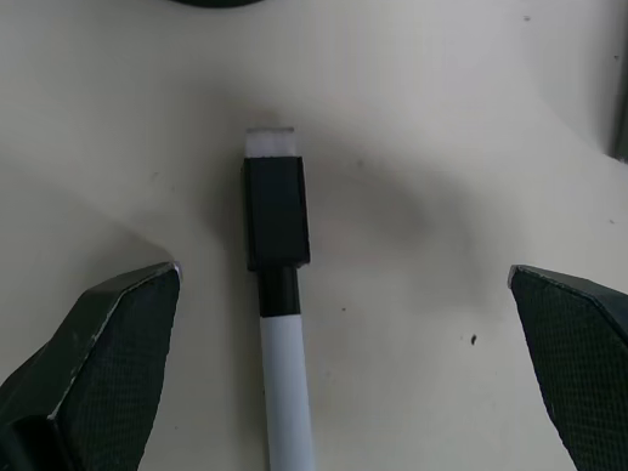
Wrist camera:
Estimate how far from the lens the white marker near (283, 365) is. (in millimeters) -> 101mm
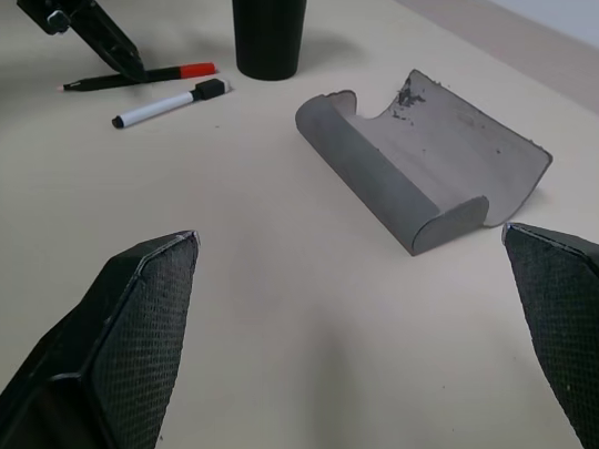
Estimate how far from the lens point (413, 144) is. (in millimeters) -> 348mm
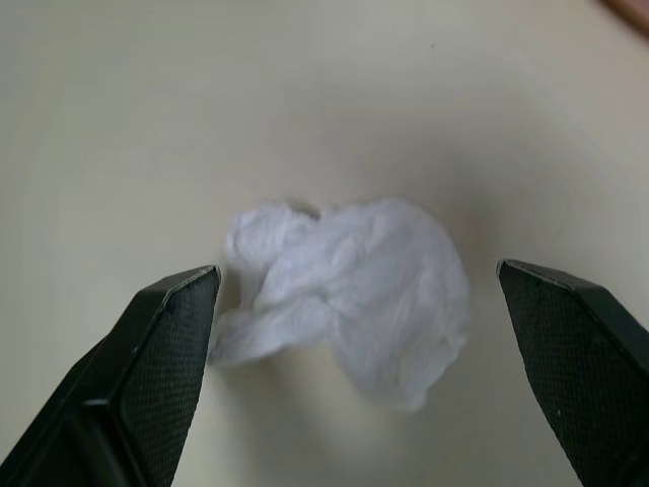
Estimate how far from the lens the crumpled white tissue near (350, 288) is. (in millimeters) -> 106mm
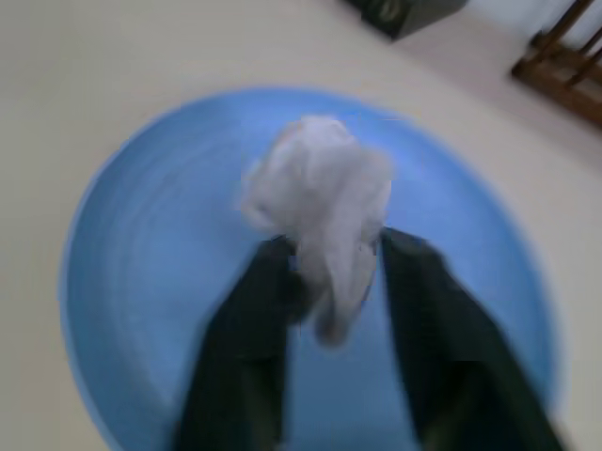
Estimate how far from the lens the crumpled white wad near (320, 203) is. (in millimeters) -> 90mm
